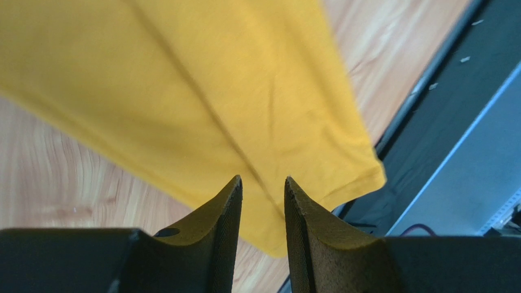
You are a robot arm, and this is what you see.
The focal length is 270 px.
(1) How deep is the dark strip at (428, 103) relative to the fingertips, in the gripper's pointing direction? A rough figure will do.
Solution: 16 centimetres.
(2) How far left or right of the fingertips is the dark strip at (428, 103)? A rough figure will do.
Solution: Right 19 centimetres.
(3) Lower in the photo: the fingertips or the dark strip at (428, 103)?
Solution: The fingertips.
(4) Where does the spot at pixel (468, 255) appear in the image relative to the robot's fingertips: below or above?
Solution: Below.
